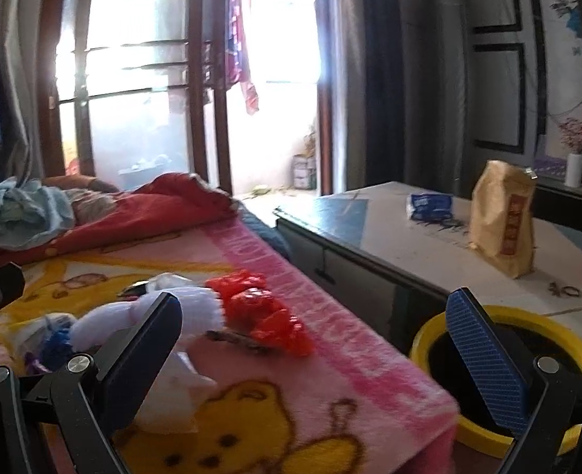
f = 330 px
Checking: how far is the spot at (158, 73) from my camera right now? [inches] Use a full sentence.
From where the picture was taken, the spot at (158, 73) is about 59 inches away.

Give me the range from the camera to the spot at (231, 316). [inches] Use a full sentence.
Relative to the camera, the spot at (231, 316) sits at a depth of 13 inches.

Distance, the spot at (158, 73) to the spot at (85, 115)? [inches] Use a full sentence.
The spot at (158, 73) and the spot at (85, 115) sit about 18 inches from each other.

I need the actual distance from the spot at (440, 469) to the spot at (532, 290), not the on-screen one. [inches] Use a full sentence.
The spot at (440, 469) and the spot at (532, 290) sit about 21 inches from each other.

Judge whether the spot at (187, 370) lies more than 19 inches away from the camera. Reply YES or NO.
NO.

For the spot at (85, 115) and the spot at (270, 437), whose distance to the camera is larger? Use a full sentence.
Between the spot at (85, 115) and the spot at (270, 437), the more distant from the lens is the spot at (85, 115).

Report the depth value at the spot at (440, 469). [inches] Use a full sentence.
The estimated depth of the spot at (440, 469) from the camera is 9 inches.

